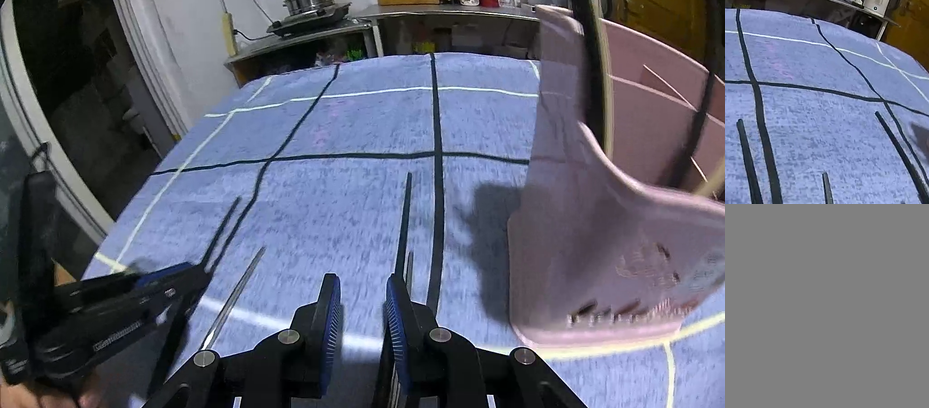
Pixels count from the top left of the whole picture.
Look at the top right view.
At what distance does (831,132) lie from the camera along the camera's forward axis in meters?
0.198

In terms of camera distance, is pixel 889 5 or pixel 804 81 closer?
pixel 804 81

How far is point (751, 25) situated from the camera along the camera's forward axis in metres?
0.351

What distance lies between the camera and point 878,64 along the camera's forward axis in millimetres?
422

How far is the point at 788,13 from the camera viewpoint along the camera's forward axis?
1.430 m

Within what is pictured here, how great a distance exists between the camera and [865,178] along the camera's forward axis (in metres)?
0.170

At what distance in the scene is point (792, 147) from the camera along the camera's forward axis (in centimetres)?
16.4

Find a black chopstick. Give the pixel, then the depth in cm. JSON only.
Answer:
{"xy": [749, 160], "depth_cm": 13.7}

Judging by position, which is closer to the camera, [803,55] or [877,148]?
[877,148]

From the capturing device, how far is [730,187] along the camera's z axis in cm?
11.5

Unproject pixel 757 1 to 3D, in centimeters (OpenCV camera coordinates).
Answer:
(-39.0, -67.9, 128.9)

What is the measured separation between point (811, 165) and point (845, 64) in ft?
0.712

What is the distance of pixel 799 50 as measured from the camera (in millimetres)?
324

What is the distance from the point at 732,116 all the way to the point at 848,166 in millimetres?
101

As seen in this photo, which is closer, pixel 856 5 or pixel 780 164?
pixel 780 164

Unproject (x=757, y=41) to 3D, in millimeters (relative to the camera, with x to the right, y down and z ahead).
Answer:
(-94, -92, 303)

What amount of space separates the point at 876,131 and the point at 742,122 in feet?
0.451

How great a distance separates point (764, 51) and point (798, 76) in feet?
0.213
